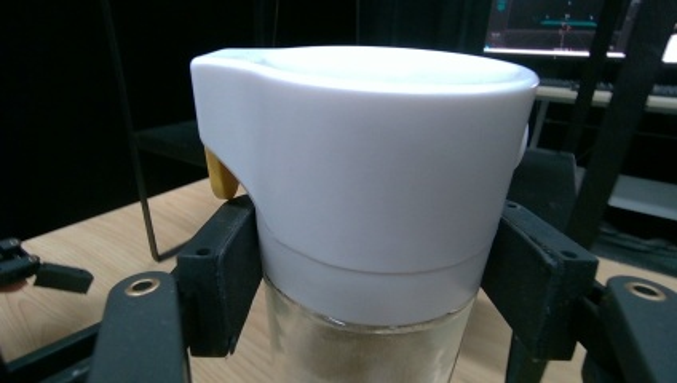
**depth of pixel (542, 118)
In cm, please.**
148.9 cm from the camera.

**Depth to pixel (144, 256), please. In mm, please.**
Roughly 343 mm.

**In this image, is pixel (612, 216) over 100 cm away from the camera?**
Yes

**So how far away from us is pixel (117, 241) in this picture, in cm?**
It's 36.6 cm away.

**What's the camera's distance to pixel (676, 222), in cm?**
134.2 cm from the camera.

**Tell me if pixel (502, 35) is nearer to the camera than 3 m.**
Yes

